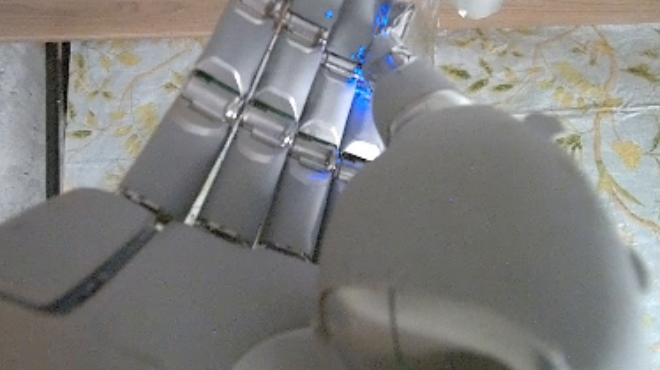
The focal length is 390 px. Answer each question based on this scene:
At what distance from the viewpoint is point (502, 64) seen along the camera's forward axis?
631 mm

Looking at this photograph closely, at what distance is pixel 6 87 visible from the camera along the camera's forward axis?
2.126 feet

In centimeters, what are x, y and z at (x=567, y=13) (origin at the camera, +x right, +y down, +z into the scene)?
(38.3, -25.9, 64.3)

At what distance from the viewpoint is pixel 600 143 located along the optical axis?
0.583 meters

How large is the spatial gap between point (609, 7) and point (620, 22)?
2.44 inches

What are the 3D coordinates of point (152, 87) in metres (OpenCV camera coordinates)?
(-0.292, -0.150, 0.623)

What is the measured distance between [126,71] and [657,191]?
0.805 m

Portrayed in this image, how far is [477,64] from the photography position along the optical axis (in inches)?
24.83

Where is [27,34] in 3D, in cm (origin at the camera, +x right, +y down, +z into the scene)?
(-47.8, -22.0, 58.2)

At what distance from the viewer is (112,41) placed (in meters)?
0.622

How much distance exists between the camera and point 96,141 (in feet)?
2.000

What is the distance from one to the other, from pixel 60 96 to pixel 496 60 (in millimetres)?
718

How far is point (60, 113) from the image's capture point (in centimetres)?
62.2

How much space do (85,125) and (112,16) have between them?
0.557 feet

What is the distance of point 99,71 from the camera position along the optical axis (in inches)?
24.53

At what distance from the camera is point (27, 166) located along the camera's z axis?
0.645m
